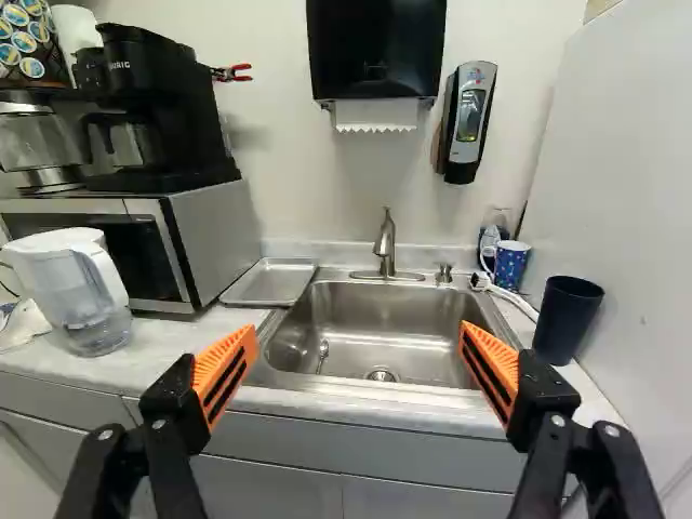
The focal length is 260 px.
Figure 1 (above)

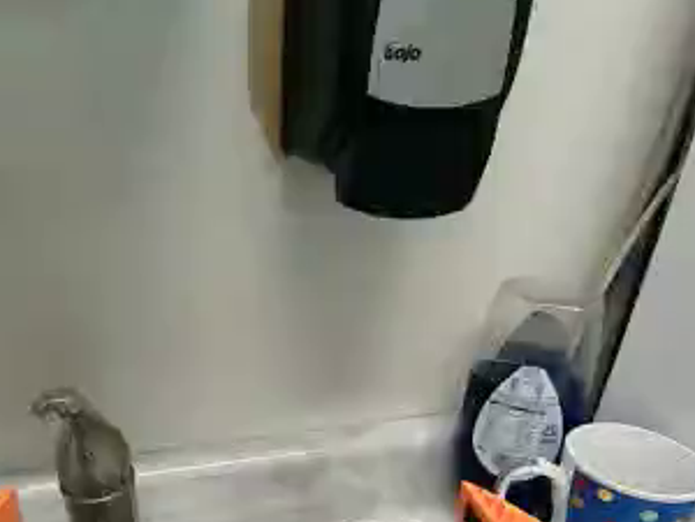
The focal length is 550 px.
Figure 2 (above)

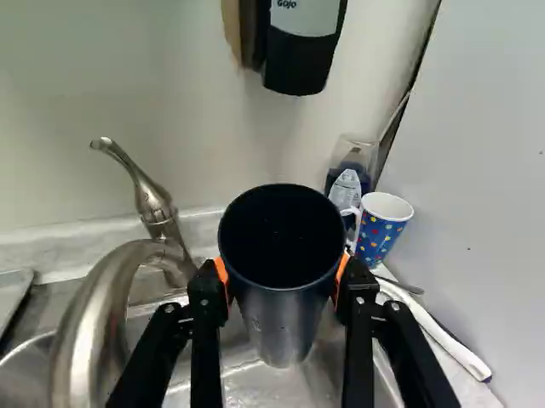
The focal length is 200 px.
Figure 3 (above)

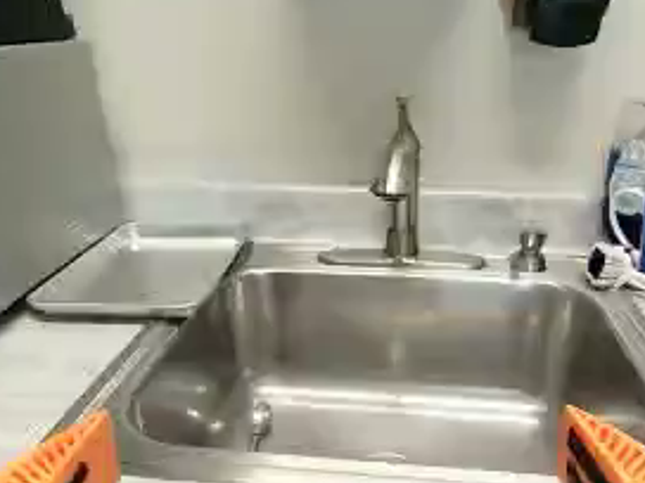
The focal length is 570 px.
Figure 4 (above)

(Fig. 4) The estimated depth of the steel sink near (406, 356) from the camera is 86 cm.
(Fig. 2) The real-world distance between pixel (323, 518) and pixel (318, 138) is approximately 34 cm.
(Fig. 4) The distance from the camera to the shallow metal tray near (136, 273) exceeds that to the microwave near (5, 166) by 14 cm.
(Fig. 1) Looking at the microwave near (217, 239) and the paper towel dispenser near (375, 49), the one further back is the microwave.
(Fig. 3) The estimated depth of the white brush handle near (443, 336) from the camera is 30 cm.
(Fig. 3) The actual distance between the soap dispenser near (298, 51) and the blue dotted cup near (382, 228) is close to 29 cm.
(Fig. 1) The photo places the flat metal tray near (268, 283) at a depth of 85 cm.
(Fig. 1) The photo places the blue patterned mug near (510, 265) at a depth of 75 cm.
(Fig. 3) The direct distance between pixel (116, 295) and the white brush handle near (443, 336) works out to 42 cm.
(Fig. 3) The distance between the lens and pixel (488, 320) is 27 cm.
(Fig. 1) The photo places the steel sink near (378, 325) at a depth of 90 cm.
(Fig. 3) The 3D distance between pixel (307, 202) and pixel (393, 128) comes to 36 cm.
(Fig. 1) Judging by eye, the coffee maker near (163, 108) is 60 cm from the camera.
